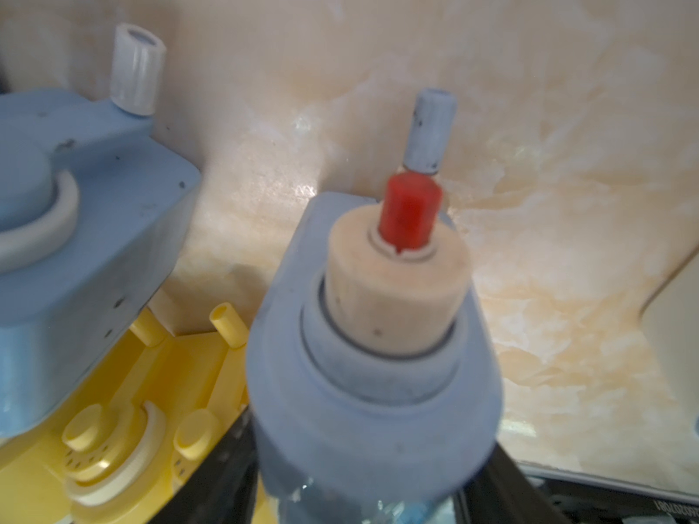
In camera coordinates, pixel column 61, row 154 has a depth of 7.1 centimeters.
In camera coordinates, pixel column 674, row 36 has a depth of 7.6 centimeters.
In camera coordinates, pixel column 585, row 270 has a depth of 12.2 centimeters.
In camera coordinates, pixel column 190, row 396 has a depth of 13.9 centimeters.
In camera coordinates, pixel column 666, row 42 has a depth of 7.7 centimeters.
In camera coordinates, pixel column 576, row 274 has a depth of 12.4 centimeters.
